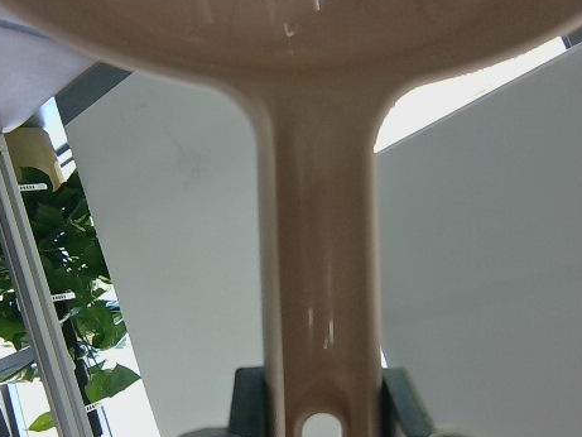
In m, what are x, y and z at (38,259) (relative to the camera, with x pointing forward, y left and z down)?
(0.760, 0.328, 0.053)

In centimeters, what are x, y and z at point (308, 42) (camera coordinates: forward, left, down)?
(20.6, -0.6, -6.0)

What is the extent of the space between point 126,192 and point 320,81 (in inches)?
77.63

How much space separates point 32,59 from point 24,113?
12.7 centimetres

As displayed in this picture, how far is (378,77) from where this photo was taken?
170 millimetres

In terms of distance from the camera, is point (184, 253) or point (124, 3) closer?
point (124, 3)

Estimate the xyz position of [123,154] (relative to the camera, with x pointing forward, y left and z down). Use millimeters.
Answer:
(2052, 583, -221)

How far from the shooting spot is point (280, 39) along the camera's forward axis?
205 millimetres

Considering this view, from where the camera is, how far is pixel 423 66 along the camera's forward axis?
17.5 centimetres

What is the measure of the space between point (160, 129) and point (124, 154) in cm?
19.4

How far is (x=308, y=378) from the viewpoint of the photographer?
0.508ft

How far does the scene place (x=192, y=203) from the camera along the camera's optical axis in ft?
6.20

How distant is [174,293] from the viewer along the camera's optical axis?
1948 mm

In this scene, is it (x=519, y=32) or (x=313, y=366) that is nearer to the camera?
(x=313, y=366)

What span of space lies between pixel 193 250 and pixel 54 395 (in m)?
1.19

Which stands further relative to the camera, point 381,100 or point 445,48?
point 445,48

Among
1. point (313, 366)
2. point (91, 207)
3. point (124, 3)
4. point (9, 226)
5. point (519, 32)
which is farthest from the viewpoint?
point (91, 207)

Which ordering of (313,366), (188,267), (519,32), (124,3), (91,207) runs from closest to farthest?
(313,366), (519,32), (124,3), (188,267), (91,207)

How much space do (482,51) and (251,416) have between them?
0.405 feet

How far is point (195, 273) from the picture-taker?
6.217 ft

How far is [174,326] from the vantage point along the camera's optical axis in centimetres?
195.4

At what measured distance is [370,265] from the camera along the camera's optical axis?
6.30 inches

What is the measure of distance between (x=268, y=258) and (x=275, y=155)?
28 millimetres
